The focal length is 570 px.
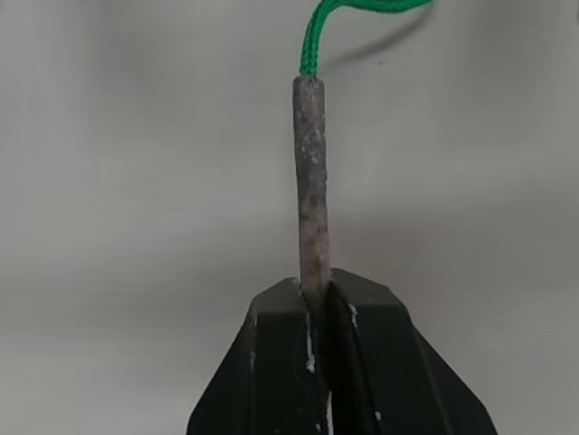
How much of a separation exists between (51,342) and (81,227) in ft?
0.08

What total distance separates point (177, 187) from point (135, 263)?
18 millimetres

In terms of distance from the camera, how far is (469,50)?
12.0 cm

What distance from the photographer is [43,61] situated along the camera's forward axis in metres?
0.12

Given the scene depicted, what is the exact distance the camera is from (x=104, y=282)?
4.43 inches

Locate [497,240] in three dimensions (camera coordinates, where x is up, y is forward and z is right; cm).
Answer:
(-0.5, 11.5, 4.2)

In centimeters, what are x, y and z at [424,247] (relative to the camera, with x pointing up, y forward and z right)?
(-0.6, 11.3, 2.7)

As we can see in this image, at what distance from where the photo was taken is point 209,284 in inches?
4.39

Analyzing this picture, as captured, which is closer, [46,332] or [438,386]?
[438,386]

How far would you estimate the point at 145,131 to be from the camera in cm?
11.8

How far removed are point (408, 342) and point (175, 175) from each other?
64 millimetres

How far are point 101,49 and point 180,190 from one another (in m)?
0.04

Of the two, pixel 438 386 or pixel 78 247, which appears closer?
pixel 438 386

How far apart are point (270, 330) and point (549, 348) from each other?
0.07 metres

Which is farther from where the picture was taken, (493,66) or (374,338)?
(493,66)

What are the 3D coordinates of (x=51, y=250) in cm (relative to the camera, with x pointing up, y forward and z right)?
(-0.7, 11.4, -4.9)

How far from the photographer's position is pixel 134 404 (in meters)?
0.11

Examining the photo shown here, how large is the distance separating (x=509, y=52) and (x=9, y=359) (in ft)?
0.39

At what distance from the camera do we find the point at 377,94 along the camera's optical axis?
0.390ft

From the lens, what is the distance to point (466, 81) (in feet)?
0.39

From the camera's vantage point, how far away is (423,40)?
4.75 inches
